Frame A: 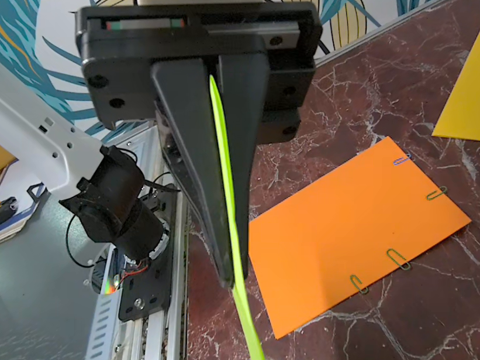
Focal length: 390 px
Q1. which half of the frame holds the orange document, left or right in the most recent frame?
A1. Right

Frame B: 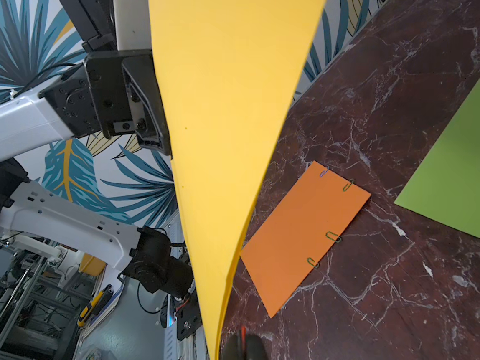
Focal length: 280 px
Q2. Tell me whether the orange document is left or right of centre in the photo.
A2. Right

